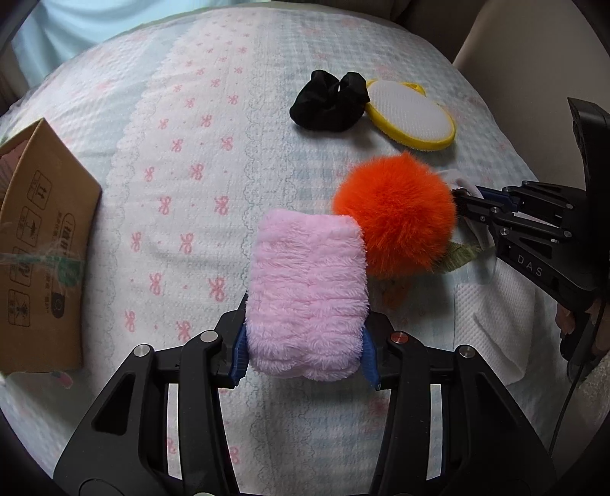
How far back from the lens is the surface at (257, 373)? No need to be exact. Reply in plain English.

The range from the camera to the surface at (257, 373) is 12 centimeters.

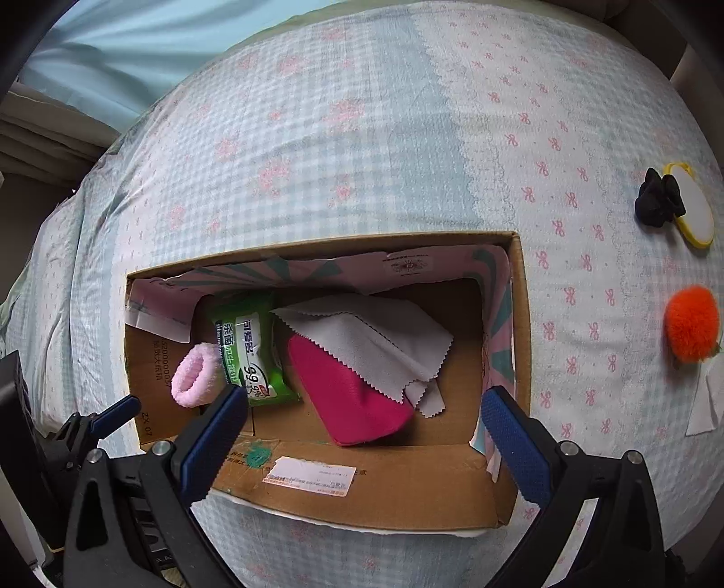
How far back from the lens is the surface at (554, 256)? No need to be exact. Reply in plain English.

The range from the camera to the surface at (554, 256) is 20 centimeters.

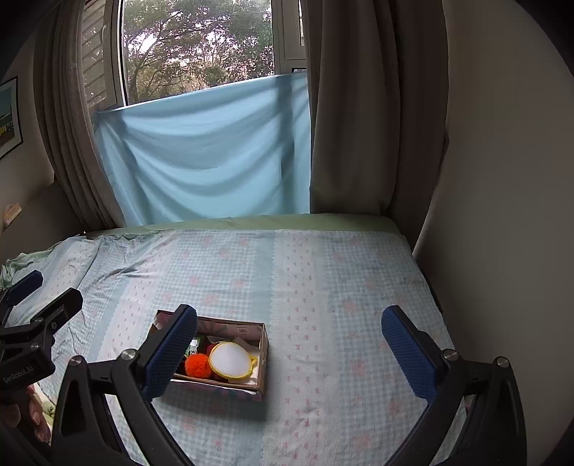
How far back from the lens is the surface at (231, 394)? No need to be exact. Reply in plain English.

The range from the camera to the surface at (231, 394) is 43 centimeters.

